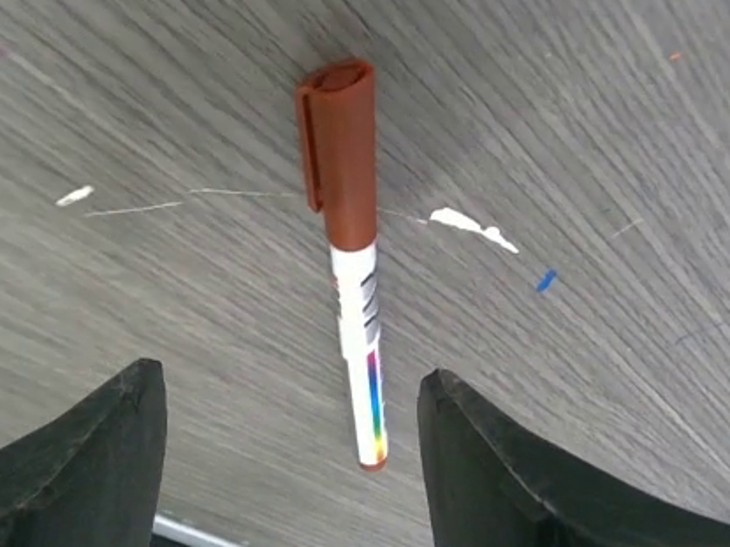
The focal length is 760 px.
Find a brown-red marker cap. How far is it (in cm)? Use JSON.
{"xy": [338, 90], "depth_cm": 13.8}
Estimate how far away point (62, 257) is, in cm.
17.2
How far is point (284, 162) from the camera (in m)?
0.158
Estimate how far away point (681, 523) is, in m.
0.070
